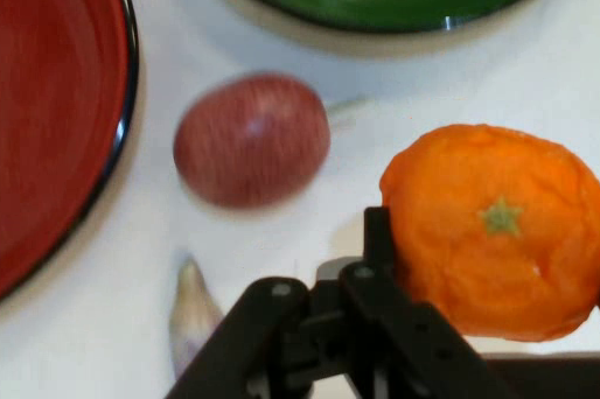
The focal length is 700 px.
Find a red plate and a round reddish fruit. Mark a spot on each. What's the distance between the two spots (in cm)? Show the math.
Red plate: at (58, 22), depth ~ 34.0 cm
Round reddish fruit: at (253, 139), depth ~ 28.2 cm
Gap across the image ~ 11.4 cm
Depth gap = 34.0 - 28.2 = 5.8 cm
Total distance = sqrt(gap across the image**2 + depth gap**2) = sqrt(11.4**2 + 5.8**2) = 12.8 cm
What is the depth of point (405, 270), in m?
0.156
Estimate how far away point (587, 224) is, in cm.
15.0
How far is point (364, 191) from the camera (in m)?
0.328
